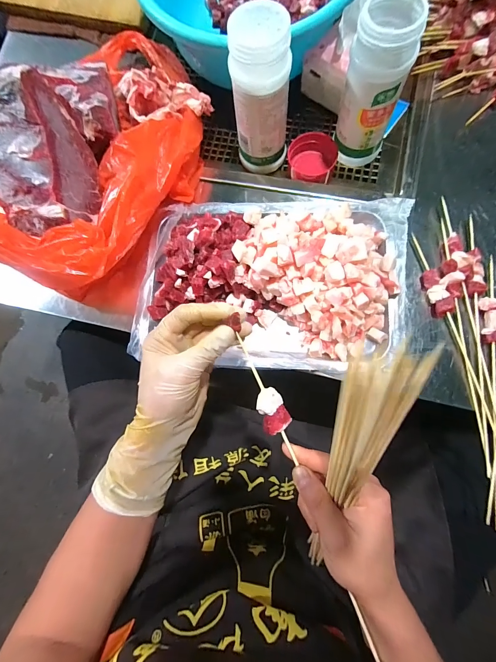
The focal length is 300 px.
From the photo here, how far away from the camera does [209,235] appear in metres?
0.341

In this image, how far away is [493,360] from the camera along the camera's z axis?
335 millimetres

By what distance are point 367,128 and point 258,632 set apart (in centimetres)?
51.6

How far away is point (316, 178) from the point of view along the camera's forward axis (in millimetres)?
398

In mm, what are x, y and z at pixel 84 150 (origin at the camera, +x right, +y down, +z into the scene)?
(-189, -209, 344)

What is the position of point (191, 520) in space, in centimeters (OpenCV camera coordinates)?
(-6.7, 22.6, 35.4)

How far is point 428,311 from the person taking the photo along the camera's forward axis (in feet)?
1.164

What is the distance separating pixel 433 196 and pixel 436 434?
32.2 cm

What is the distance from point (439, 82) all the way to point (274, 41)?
27.2 centimetres

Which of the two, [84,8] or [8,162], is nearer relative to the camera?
[8,162]

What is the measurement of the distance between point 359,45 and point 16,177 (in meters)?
0.382

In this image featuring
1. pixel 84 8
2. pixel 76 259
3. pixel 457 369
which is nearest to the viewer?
pixel 76 259

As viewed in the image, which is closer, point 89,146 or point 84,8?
point 89,146

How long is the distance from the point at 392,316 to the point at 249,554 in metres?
0.316

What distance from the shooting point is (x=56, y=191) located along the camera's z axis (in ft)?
1.047

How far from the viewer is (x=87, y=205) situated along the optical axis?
1.161 feet

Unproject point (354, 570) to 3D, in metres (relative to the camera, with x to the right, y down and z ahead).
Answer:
(0.077, 0.175, 0.217)

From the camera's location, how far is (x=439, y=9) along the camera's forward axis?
14.84 inches

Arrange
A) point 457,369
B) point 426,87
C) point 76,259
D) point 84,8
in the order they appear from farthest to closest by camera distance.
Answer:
point 84,8 > point 426,87 > point 457,369 > point 76,259

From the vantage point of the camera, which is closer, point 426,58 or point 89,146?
point 89,146

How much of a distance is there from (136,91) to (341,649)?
0.617 m

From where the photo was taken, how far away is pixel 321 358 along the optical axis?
0.339m

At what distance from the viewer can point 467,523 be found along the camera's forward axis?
1.142 feet
